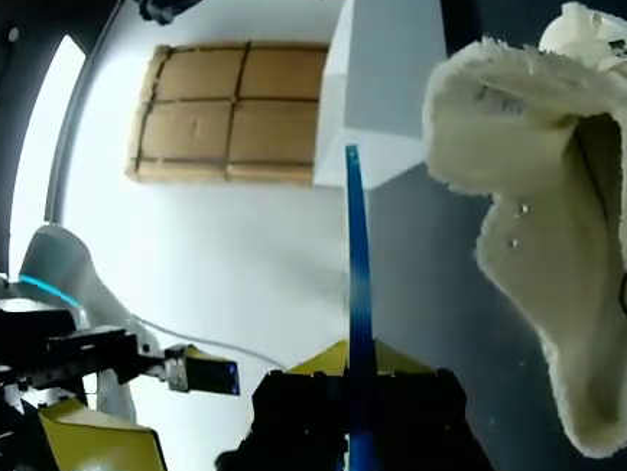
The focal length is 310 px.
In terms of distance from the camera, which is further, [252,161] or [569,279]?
[252,161]

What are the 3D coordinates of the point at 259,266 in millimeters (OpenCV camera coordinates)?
(-276, 155, 1532)

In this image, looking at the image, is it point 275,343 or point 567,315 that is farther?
point 275,343

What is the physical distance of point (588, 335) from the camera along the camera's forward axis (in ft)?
0.351

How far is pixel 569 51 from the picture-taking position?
0.077 metres

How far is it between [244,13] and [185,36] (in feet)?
1.282

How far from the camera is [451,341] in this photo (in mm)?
323

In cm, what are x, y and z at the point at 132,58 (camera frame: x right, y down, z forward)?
(-126.5, -114.7, 152.9)

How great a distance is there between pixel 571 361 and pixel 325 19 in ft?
6.380

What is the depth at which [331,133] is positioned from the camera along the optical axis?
0.639m

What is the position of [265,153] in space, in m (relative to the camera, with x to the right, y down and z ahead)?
(-0.238, -0.386, 1.423)

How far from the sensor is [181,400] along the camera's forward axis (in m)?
1.398

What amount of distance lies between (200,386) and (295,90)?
152.4 centimetres

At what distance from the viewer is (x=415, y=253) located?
0.451m

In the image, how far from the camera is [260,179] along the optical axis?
146.7 centimetres

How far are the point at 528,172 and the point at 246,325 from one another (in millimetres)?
1552

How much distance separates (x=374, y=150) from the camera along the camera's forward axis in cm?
41.4

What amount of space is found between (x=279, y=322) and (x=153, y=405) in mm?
928

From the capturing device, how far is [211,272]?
1519mm

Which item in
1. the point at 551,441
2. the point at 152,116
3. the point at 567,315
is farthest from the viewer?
the point at 152,116

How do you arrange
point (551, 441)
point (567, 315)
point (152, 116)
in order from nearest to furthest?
point (567, 315) < point (551, 441) < point (152, 116)

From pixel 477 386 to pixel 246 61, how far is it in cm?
170.9

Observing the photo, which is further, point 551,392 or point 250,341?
point 250,341
